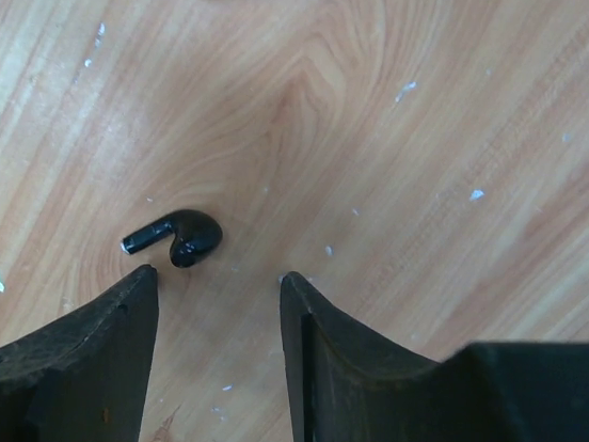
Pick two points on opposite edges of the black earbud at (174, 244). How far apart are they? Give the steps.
True size ≈ 1.8 cm
Opposite edges: (160, 217), (187, 267)
Size in pixels = sqrt((187 - 160)^2 + (267 - 217)^2) = 57 px
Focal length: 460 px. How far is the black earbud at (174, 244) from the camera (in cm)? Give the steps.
Depth = focal length * true size / size in pixels = 460 * 1.8 / 57 = 14.5 cm
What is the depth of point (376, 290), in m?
0.152
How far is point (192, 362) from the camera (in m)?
0.164
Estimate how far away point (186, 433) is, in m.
0.176
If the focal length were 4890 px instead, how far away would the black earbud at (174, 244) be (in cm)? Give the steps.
Depth = focal length * true size / size in pixels = 4890 * 1.8 / 57 = 154.4 cm
